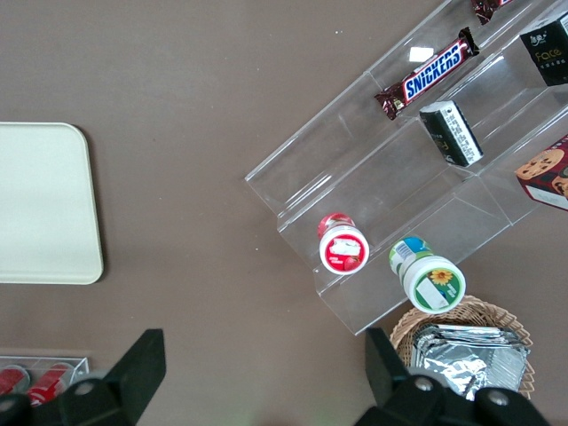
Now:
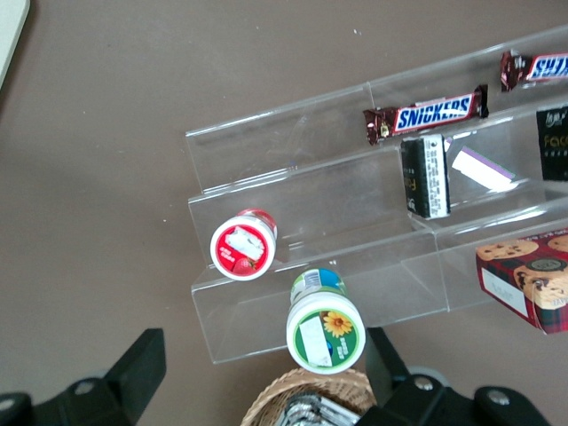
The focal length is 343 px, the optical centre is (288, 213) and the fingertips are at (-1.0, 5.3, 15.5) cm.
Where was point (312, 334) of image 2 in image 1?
[427, 290]
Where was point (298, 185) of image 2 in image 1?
[354, 182]
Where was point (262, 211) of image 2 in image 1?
[337, 214]
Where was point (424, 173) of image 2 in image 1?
[451, 134]
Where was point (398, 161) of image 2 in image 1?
[424, 128]
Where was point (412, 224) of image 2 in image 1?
[455, 171]
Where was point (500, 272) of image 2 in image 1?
[542, 185]
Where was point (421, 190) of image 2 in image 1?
[453, 148]
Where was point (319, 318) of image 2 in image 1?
[427, 278]
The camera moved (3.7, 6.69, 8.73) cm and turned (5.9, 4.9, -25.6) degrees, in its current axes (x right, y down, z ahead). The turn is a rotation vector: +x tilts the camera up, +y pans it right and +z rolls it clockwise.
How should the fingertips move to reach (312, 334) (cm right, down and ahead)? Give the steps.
Match in image 1: (427, 290)
Lens distortion: small
Corrected for the turn = (427, 290) rotated by (-5.9, -4.9, 25.6) degrees = (345, 372)
Shift in y = 372 − 334 = 38 px
Pixels from centre = 372 − 213 = 159 px
Depth = (focal length × move down − pixels from centre × move ahead) / shift = (343 × 6.69 − 159 × 8.73) / 38 = (2294.67 − 1388.07) / 38 = 906.6 / 38 = 23.9 cm
Right of the camera = (x − centre x) × depth / focal length = (312 − 288) × 23.9 / 343 = 1.7 cm
Down from the camera = (y − centre y) × depth / focal length = (334 − 213) × 23.9 / 343 = 8.4 cm
From the fingertips = (right, down, depth) − fingertips = (1.7, 8.4, 23.9) − (-1.0, 5.3, 15.5) = (2.7, 3.1, 8.4) cm
Between the fingers? no
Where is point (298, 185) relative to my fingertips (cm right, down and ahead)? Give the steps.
Match in image 1: (354, 182)
Lens distortion: small
Corrected for the turn = (354, 182) rotated by (-5.9, -4.9, 25.6) degrees = (324, 241)
Shift in y = 241 − 185 = 56 px
Pixels from centre = 241 − 213 = 28 px
Depth = (focal length × move down − pixels from centre × move ahead) / shift = (343 × 6.69 − 28 × 8.73) / 56 = (2294.67 − 244.44) / 56 = 2050.23 / 56 = 36.6 cm
Right of the camera = (x − centre x) × depth / focal length = (298 − 288) × 36.6 / 343 = 1.1 cm
Down from the camera = (y − centre y) × depth / focal length = (185 − 213) × 36.6 / 343 = -3.0 cm
From the fingertips = (right, down, depth) − fingertips = (1.1, -3.0, 36.6) − (-1.0, 5.3, 15.5) = (2.1, -8.3, 21.1) cm
Between the fingers? no
